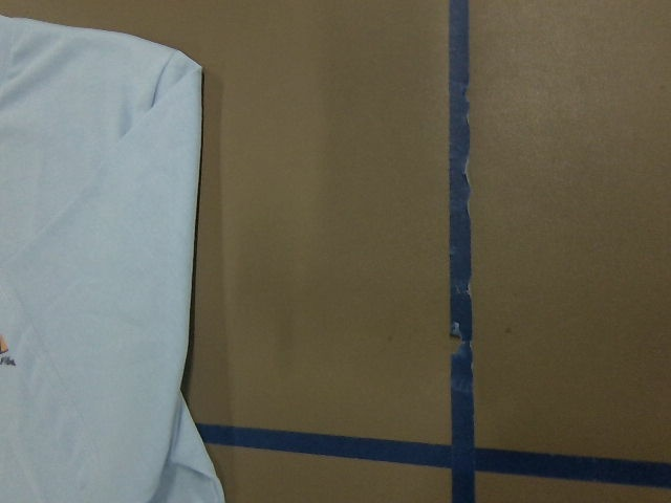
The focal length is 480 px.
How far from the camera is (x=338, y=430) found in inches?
9.36

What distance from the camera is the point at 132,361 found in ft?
0.899

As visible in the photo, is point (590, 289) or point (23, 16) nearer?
point (590, 289)

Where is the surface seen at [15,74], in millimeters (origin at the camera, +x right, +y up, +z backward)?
(-227, 124, -340)

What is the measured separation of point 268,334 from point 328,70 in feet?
0.490

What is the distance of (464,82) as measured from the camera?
0.248 meters

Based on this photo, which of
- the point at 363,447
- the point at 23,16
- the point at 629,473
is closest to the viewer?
the point at 629,473

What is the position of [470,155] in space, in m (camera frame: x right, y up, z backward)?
(0.066, 0.047, -0.241)

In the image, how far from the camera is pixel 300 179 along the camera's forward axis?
266 millimetres

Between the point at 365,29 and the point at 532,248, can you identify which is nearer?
the point at 532,248

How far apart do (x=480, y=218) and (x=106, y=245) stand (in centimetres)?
21.7

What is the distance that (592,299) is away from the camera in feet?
0.706

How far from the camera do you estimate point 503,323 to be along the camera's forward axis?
0.735 ft

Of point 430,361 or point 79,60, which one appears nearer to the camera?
point 430,361

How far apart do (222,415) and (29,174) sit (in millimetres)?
209

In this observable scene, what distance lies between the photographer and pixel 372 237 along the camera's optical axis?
24.9 cm

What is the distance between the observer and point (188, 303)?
0.271 metres

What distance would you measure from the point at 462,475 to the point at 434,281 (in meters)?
0.089

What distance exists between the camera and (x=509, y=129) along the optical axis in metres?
0.238

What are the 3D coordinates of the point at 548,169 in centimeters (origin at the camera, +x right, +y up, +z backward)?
(10.0, 3.8, -22.9)

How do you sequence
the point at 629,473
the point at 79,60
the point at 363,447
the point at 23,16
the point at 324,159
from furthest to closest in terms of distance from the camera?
the point at 23,16, the point at 79,60, the point at 324,159, the point at 363,447, the point at 629,473

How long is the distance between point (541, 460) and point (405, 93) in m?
0.188

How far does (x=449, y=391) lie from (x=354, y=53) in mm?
185
